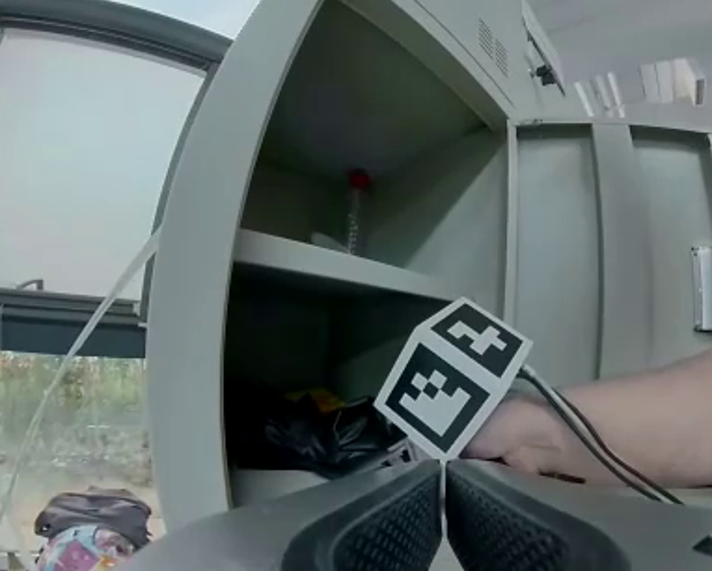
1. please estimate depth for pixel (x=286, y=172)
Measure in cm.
~54.0 cm
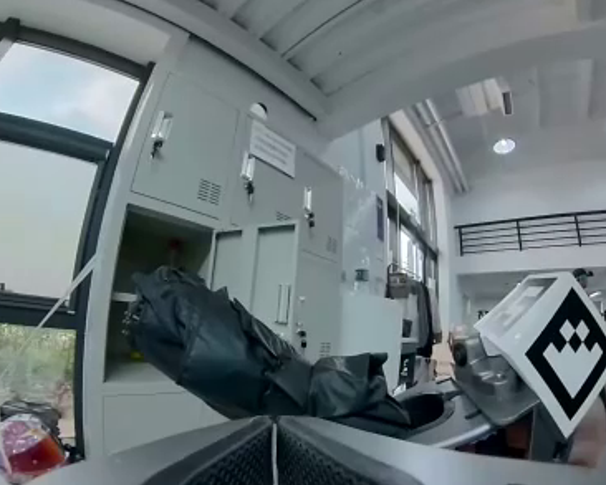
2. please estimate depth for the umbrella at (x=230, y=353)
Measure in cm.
~13.6 cm
